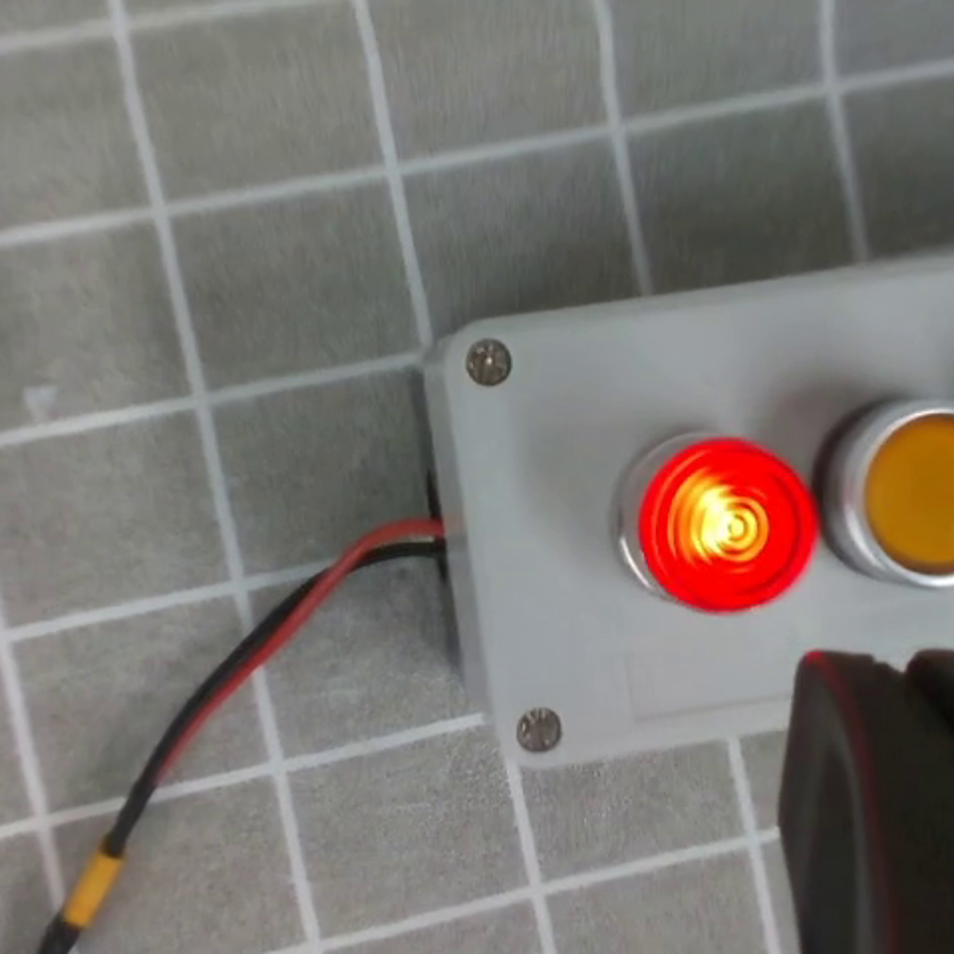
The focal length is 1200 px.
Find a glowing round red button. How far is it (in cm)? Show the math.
Pixel: (724, 521)
Opposite edges: (663, 465), (787, 589)
Apparent size = √((787 - 663)² + (589 - 465)²) = 175 px
True size ≈ 2.4 cm
Depth = focal length · true size / apparent size = 1200 · 2.4 / 175 = 16.5 cm
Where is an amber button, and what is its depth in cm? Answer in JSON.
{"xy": [939, 491], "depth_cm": 17.8}
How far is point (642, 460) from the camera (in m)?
0.181
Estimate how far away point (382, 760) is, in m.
0.248
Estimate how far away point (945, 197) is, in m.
0.257
